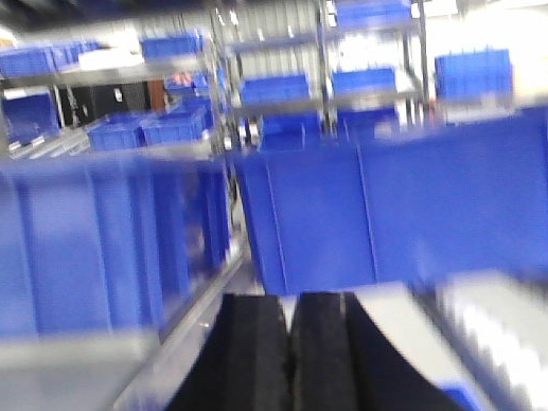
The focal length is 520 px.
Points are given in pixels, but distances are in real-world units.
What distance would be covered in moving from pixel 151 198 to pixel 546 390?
13.02 inches

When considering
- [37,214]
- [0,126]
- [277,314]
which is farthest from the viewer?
[0,126]

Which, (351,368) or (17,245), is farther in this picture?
(17,245)

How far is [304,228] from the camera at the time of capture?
560 mm

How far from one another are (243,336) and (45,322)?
1.354 ft

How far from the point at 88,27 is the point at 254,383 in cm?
96.8

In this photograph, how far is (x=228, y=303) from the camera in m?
0.111

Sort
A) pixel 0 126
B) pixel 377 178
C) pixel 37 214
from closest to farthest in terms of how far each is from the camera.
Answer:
pixel 37 214 < pixel 377 178 < pixel 0 126

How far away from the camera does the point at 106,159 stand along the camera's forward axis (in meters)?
0.432

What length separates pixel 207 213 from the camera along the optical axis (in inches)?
27.94

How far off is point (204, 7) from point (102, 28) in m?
0.186

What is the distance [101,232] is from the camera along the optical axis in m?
0.443

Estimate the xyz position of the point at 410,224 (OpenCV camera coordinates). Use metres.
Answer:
(0.144, 0.019, 0.551)

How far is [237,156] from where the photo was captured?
0.552 meters

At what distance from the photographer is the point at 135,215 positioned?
1.464 feet

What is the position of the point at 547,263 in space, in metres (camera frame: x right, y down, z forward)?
(0.285, 0.060, 0.550)

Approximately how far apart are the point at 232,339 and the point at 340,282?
0.478 m

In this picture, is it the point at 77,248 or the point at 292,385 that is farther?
the point at 77,248

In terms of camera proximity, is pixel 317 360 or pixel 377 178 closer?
pixel 317 360

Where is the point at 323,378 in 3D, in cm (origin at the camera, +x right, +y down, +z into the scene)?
(0.8, 2.8, 8.5)

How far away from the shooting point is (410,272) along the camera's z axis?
55.9 centimetres

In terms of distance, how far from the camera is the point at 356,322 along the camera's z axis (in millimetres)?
103

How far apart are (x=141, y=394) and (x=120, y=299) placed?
0.083 meters
